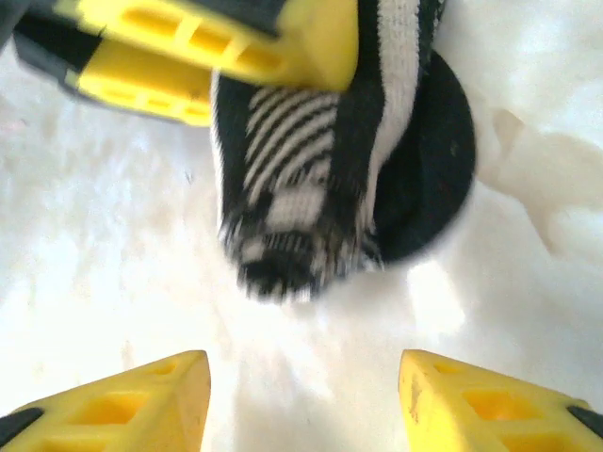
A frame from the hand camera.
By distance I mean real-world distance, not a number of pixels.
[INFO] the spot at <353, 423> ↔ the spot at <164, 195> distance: 12.0 centimeters
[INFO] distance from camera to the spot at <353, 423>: 10.6 centimeters
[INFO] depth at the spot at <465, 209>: 10.8 centimeters
